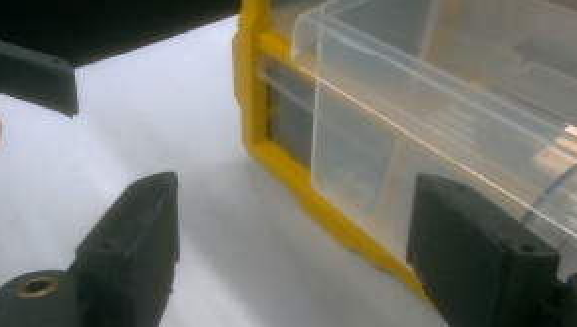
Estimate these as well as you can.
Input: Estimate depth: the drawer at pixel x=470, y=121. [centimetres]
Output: 10.7 centimetres
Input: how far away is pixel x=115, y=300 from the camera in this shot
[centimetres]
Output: 6.6 centimetres
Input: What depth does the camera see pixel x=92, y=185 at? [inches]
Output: 13.4 inches
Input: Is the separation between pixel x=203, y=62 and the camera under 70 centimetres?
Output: yes
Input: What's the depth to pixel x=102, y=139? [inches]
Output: 15.0 inches
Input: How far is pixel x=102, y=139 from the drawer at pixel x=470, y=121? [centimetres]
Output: 34.8 centimetres
